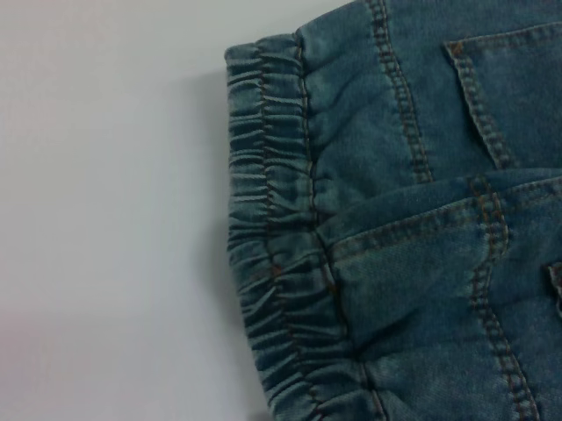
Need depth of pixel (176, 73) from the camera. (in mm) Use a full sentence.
From the viewpoint of this photo, pixel (176, 73) is 307 mm away.
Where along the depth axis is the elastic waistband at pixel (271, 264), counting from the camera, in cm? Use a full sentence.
The elastic waistband at pixel (271, 264) sits 24.5 cm from the camera.
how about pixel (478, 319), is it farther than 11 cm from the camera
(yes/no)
Yes
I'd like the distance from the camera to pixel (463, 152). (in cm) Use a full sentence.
Looking through the camera, pixel (463, 152) is about 27.8 cm away.
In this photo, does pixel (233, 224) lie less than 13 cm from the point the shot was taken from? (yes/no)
No
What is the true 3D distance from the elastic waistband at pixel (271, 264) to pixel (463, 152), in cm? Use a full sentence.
The distance of the elastic waistband at pixel (271, 264) from pixel (463, 152) is about 11.7 cm.
